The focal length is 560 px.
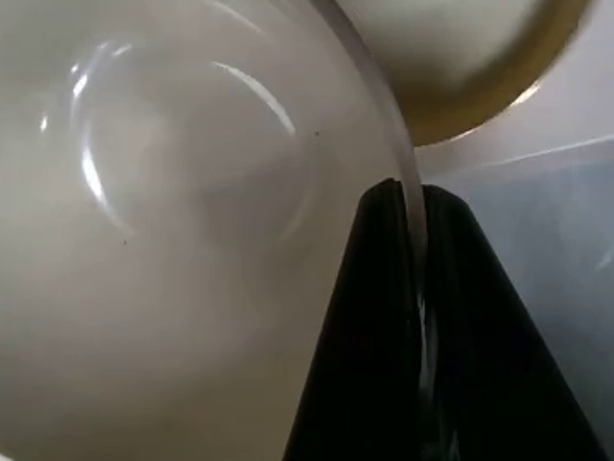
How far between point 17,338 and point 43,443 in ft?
0.11

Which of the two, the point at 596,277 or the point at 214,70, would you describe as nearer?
the point at 214,70

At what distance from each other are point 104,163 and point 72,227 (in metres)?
0.02

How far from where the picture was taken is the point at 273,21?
14.7 cm

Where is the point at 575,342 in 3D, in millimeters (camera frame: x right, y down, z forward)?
(283, 118, 562)

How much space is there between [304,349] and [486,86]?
113 mm

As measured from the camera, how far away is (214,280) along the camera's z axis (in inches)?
7.40

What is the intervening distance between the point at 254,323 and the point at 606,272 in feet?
1.59

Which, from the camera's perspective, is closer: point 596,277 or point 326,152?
point 326,152

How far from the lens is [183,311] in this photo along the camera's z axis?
188 mm

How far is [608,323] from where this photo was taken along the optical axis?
1.792ft

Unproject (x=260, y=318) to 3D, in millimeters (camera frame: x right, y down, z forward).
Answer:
(-14, 27, 178)

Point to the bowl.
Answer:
[84,204]

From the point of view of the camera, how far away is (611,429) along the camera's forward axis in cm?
55.6

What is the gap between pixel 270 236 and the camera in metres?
0.18

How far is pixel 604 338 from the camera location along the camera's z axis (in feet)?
1.80

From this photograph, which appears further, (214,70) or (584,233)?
(584,233)

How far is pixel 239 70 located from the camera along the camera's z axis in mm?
167
